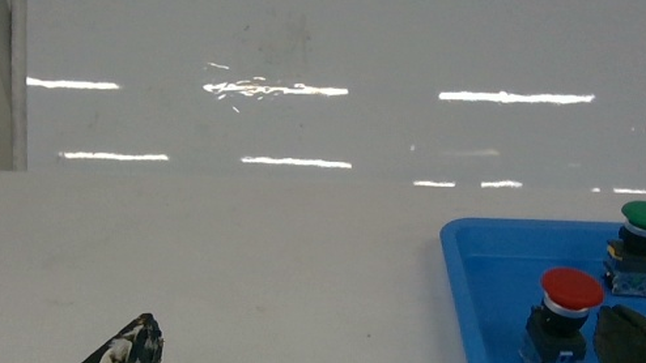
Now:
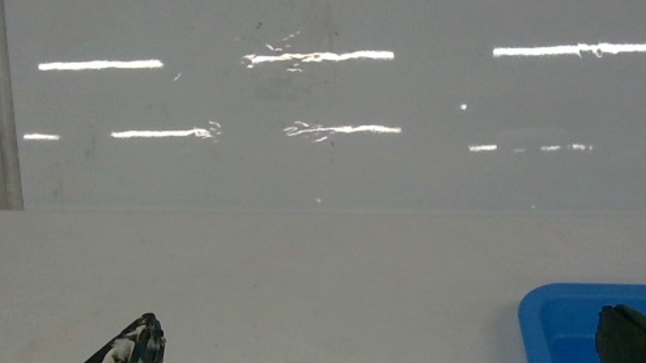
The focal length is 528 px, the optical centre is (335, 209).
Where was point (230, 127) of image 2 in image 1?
[217, 110]
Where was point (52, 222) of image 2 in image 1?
[57, 181]
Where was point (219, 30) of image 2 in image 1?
[212, 30]
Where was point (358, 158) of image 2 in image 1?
[322, 139]
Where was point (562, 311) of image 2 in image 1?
[473, 237]
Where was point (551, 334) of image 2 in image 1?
[464, 255]
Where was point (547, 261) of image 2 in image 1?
[466, 215]
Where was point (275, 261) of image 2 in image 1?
[253, 211]
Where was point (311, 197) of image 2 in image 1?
[282, 170]
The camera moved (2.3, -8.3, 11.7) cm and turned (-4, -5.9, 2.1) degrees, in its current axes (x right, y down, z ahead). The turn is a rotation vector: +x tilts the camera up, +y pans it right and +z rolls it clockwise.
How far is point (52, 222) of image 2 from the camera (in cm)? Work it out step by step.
In image 1: (57, 181)
Lens distortion: small
With the camera's turn undone = (57, 181) rotated by (4, 5.9, -2.1) degrees = (120, 155)
Parallax in x = 120 - 52 = 68 px
Pixels from centre = 120 - 335 = -215 px
Depth = (focal length * move right - pixels from centre * move ahead) / parallax = (528 * 2.3 - (-215) * 11.7) / 68 = (1214.4 - (-2515.5)) / 68 = 3729.9 / 68 = 54.9 cm
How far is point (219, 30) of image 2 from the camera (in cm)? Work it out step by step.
In image 1: (212, 30)
Lens distortion: small
With the camera's turn undone = (212, 30) rotated by (4, 5.9, -2.1) degrees = (259, -5)
Parallax in x = 259 - 219 = 40 px
Pixels from centre = 259 - 335 = -76 px
Depth = (focal length * move right - pixels from centre * move ahead) / parallax = (528 * 2.3 - (-76) * 11.7) / 40 = (1214.4 - (-889.2)) / 40 = 2103.6 / 40 = 52.6 cm
